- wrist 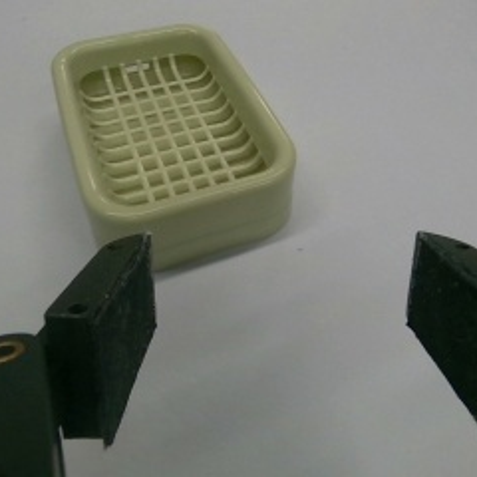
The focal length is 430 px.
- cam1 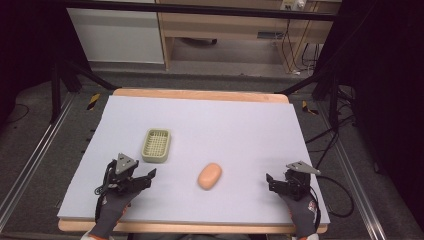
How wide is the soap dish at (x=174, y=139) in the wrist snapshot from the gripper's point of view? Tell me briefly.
Roughly 8.3 cm.
